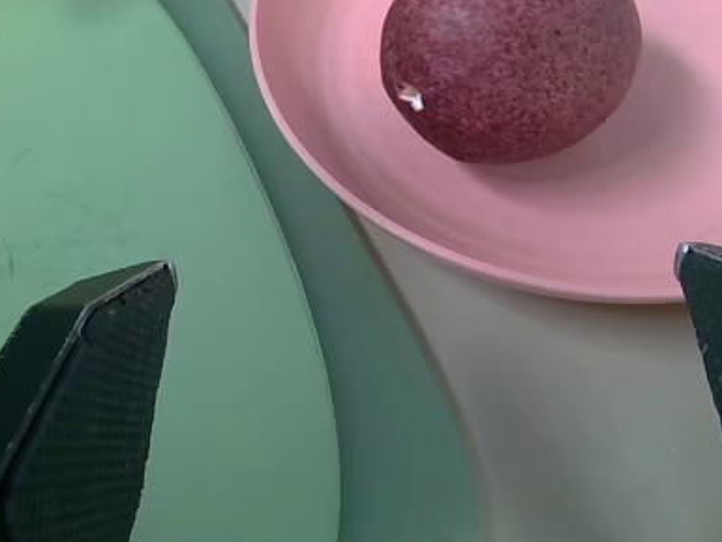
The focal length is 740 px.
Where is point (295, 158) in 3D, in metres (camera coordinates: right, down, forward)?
(-0.019, -0.032, 0.211)

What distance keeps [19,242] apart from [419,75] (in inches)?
4.68

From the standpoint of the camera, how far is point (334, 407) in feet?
0.57

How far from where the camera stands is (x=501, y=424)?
16.9cm

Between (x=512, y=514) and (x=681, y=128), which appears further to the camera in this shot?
(x=681, y=128)

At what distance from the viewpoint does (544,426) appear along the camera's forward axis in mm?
168

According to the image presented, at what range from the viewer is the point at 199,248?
197 mm

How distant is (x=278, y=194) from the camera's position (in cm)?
20.5

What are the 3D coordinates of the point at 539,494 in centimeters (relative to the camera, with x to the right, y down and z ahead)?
(3.8, 4.8, 16.2)

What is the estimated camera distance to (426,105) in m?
0.18

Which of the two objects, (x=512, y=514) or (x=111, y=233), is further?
(x=111, y=233)

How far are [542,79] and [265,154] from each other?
83mm

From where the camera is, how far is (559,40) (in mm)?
166

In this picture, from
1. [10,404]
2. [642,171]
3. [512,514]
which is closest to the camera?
[10,404]

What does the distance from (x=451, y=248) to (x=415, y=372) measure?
3.1 cm

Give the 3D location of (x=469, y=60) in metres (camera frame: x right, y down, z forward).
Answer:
(0.025, -0.048, 0.166)

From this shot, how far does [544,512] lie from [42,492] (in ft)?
0.40

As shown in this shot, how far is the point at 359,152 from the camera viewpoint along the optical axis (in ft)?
0.66

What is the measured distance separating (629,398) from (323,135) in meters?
0.10

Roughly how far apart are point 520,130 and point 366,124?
0.162 feet

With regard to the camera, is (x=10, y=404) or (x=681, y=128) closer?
(x=10, y=404)

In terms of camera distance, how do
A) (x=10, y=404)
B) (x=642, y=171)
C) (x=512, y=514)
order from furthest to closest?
(x=642, y=171), (x=512, y=514), (x=10, y=404)

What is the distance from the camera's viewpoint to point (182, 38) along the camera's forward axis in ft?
0.78
